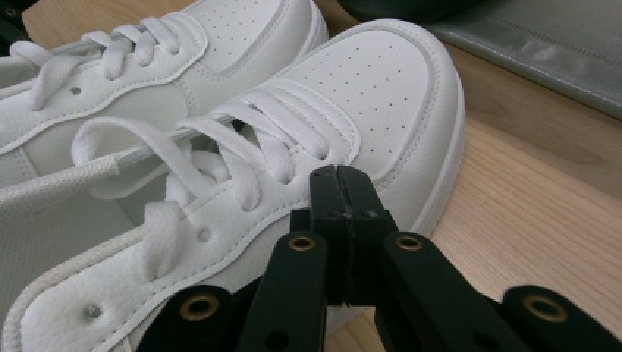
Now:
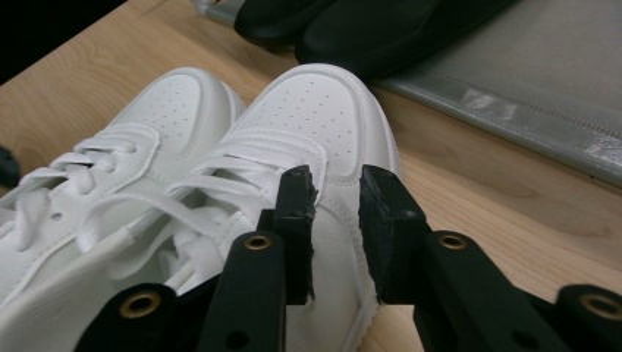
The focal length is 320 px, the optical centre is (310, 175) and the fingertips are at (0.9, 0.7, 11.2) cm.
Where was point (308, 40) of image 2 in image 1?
out of view
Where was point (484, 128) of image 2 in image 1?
[547, 84]
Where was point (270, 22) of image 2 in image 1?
out of view
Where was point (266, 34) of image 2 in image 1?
out of view
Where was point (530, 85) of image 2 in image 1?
[608, 35]
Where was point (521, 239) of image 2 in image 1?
[579, 209]
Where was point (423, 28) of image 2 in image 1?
out of view
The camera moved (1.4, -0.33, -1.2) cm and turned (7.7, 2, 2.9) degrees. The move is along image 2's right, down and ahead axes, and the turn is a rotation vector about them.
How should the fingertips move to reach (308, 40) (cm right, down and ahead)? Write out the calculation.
Same point in image 1: out of view, so can't triangulate
Estimated depth ≈ 23.2 cm
Right of the camera = (x − centre x) × depth / focal length = (308 − 310) × 23.2 / 320 = -0.1 cm
Down from the camera = (y − centre y) × depth / focal length = (40 − 175) × 23.2 / 320 = -9.8 cm
Offset = (right, down, depth) − fingertips = (-0.1, -9.8, 23.2) − (0.9, 0.7, 11.2) = (-1.0, -10.5, 12.0) cm
If I closed now, would that point be between the fingertips? no
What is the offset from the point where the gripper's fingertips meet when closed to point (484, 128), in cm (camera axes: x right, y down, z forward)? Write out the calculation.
Same point in image 1: (547, 84)
Lens distortion: small
Without the rotation = (547, 84) rotated by (-7.7, -2, -2.9) degrees = (520, 120)
Disparity in x = 520 − 484 = 36 px
Pixels from centre = 520 − 310 = 210 px
Depth = (focal length × move right − pixels from centre × move ahead) / disparity = (320 × 1.4 − 210 × (-1.2)) / 36 = (448 − (-252)) / 36 = 700 / 36 = 19.4 cm
Right of the camera ≈ 10.7 cm
Down from the camera ≈ -2.9 cm
Offset = (right, down, depth) − fingertips = (10.7, -2.9, 19.4) − (0.9, 0.7, 11.2) = (9.8, -3.6, 8.2) cm
If I closed now, would that point be between the fingertips? no
